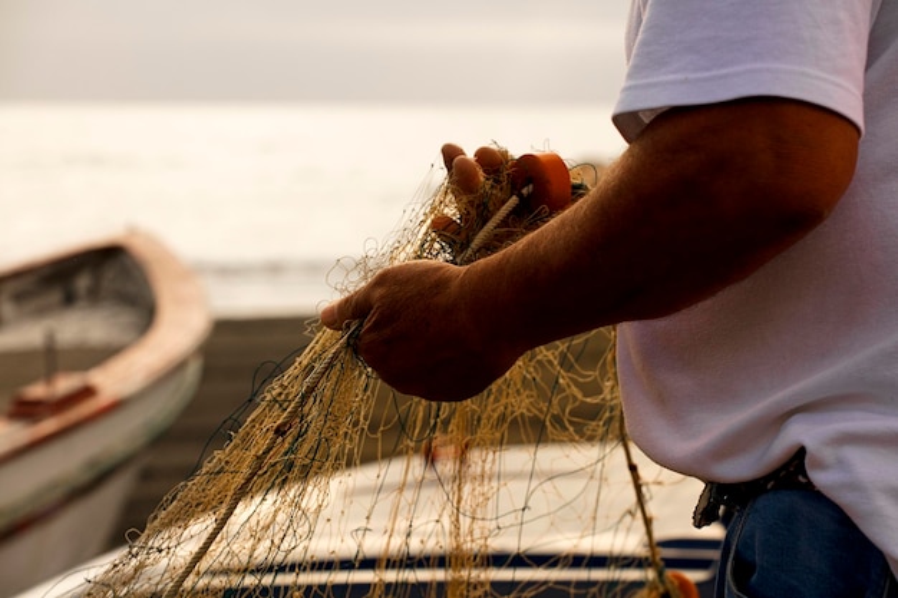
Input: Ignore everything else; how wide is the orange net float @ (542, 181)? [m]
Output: Approx. 0.05m
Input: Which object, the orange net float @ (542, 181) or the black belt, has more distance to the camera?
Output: The orange net float
